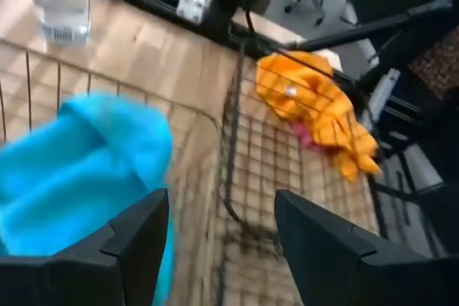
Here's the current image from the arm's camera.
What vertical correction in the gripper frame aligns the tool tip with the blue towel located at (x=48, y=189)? down by 4.7 cm
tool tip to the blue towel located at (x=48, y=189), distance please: 17.7 cm
